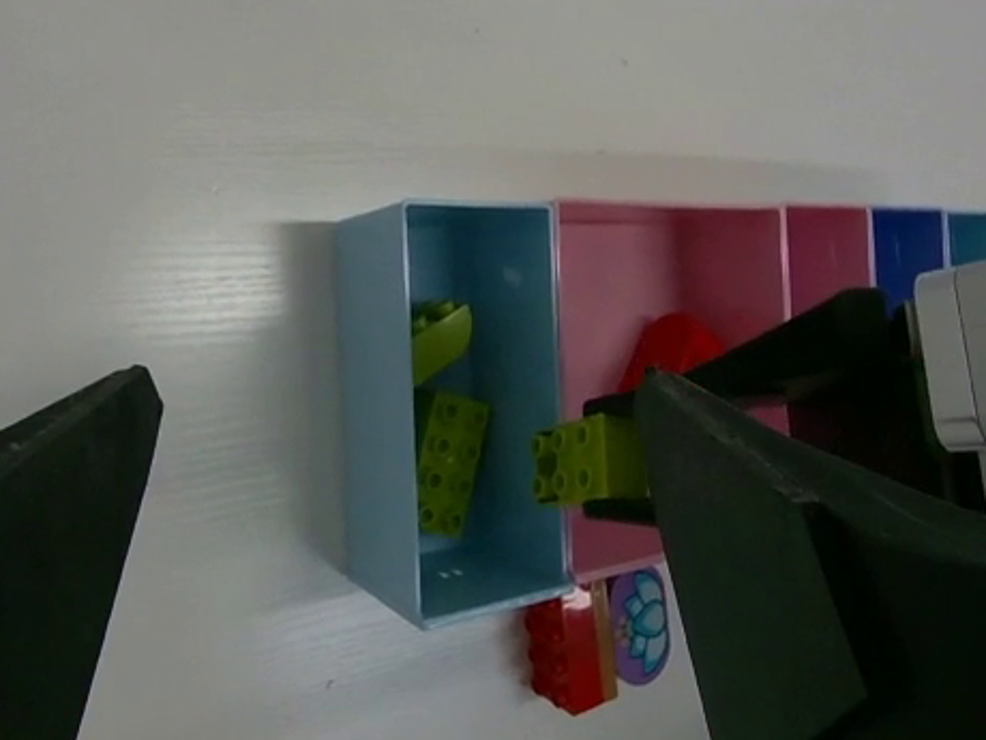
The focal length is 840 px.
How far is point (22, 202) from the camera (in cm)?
32.5
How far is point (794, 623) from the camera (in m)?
0.087
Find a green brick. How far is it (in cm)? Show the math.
Pixel: (590, 457)
Edges: (582, 421), (592, 498)
Size in the image = sqrt((592 - 582)^2 + (498 - 421)^2) = 78 px
True size: about 2.8 cm
Depth = focal length * true size / size in the image = 840 * 2.8 / 78 = 30.2 cm
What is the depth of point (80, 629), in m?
0.118
